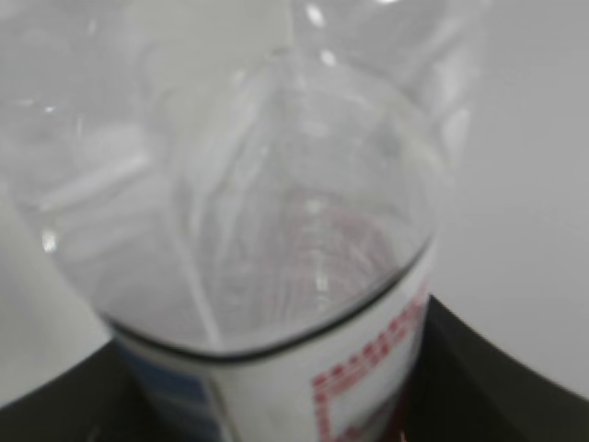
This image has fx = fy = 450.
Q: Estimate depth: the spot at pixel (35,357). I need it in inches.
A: Roughly 8.9 in.
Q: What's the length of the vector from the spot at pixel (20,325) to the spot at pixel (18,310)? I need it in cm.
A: Just about 0.7 cm.
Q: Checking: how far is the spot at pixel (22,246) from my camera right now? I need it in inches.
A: 8.9 in.
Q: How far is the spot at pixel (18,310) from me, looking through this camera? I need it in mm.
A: Around 220 mm.
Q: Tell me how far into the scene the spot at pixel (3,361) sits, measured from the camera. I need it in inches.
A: 8.2 in.
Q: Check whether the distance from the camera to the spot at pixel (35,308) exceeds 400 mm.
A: No.
